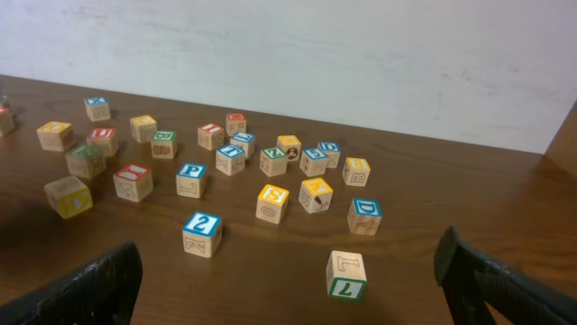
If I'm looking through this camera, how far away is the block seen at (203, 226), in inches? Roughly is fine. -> 11 inches
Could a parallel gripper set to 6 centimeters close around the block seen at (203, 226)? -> yes
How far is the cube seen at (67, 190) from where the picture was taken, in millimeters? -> 299 millimeters
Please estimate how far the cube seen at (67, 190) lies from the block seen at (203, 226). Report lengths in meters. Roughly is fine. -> 0.15 meters
